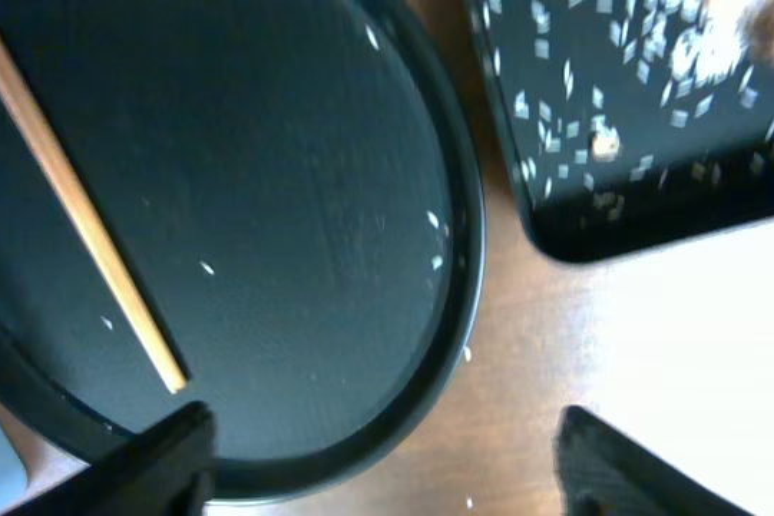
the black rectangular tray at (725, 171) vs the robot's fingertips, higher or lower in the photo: higher
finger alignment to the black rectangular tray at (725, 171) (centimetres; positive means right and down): (16.4, -1.6)
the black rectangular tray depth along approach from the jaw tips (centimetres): 14.9
